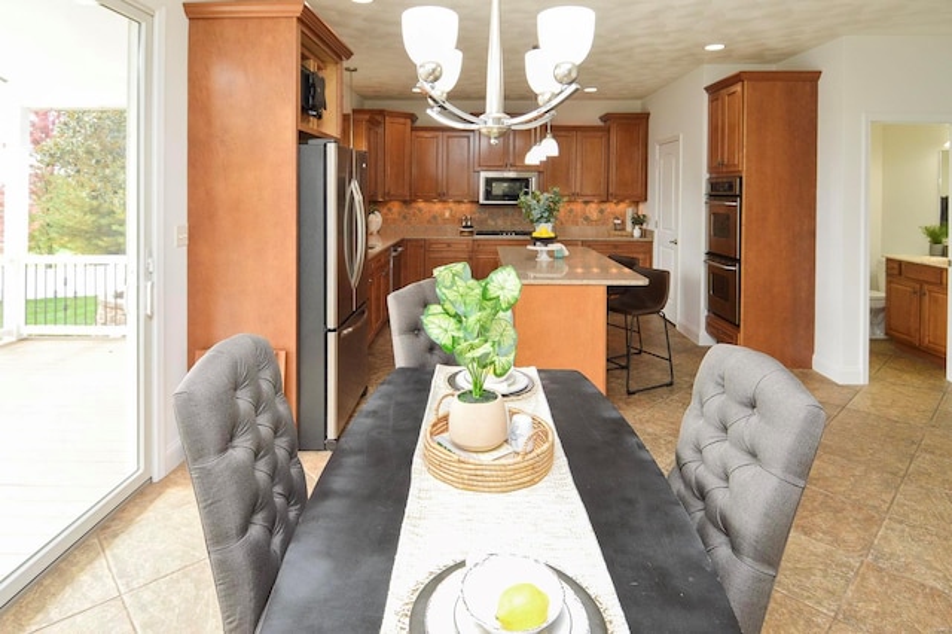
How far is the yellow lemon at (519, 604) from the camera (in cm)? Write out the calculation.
Opposite edges: (496, 607), (549, 607)
Physical size ≈ 6.9 cm
Size in the image = 549 − 496 = 53 px
Focal length ≈ 650 px
Distance from the camera = focal length × physical size ÷ size in the image = 650 × 6.9 ÷ 53 = 84.6 cm
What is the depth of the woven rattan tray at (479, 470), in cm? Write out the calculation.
Opposite edges: (422, 452), (554, 456)
Physical size ≈ 27.7 cm
Size in the image = √((554 − 422)² + (456 − 452)²) = 132 px
Distance from the camera = focal length × physical size ÷ size in the image = 650 × 27.7 ÷ 132 = 136.4 cm
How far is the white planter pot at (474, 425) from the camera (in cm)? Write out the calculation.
Opposite edges: (485, 390), (484, 452)
Physical size ≈ 13.3 cm
Size in the image = √((485 − 484)² + (452 − 390)²) = 62 px
Distance from the camera = focal length × physical size ÷ size in the image = 650 × 13.3 ÷ 62 = 139.4 cm
